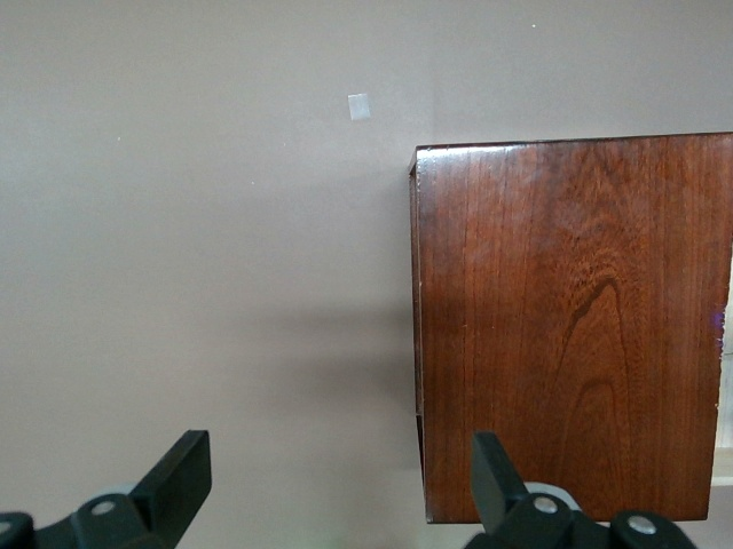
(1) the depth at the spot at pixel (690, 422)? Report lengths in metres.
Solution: 0.39 m
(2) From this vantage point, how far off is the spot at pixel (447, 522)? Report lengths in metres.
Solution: 0.41 m
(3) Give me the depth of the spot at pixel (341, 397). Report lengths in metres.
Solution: 0.62 m
